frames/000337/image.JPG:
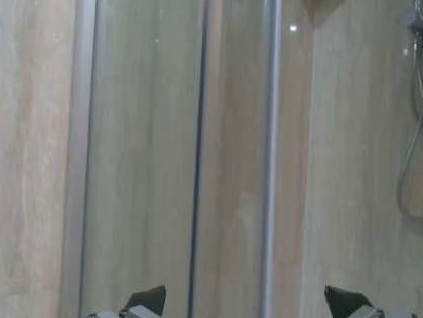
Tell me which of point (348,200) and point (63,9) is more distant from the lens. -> point (348,200)
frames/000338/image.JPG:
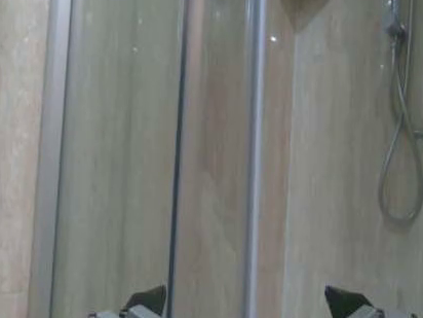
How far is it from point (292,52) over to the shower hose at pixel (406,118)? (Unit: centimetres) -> about 46.8 cm
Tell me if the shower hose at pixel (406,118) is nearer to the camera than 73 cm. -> no
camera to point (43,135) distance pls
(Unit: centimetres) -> about 66.4 cm
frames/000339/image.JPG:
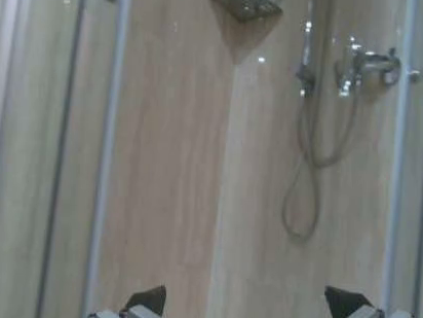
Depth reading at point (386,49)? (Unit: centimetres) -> about 105.6 cm
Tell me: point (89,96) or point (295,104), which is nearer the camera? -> point (89,96)
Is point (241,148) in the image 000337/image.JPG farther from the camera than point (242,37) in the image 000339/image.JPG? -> no
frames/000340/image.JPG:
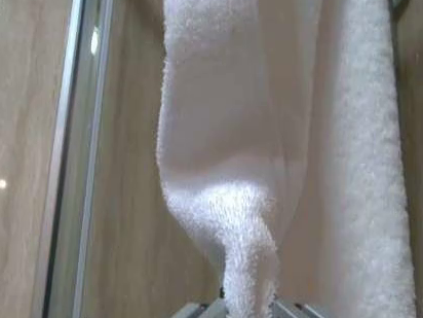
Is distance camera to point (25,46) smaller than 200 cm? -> yes
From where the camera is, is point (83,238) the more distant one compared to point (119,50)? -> no
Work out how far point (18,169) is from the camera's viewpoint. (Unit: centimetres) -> about 88.0 cm
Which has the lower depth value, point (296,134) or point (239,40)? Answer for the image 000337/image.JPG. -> point (239,40)
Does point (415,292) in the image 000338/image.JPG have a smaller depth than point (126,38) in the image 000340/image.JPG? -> yes
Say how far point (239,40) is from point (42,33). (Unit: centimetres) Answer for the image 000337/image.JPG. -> about 55.1 cm
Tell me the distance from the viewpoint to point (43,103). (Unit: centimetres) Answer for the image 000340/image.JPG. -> about 93.0 cm
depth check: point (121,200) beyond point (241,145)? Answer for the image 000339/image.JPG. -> no
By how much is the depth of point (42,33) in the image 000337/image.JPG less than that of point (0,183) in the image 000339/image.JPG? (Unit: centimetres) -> 15.0 cm
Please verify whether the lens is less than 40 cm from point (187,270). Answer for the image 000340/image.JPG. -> no
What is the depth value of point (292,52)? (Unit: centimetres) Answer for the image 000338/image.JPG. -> about 128.6 cm
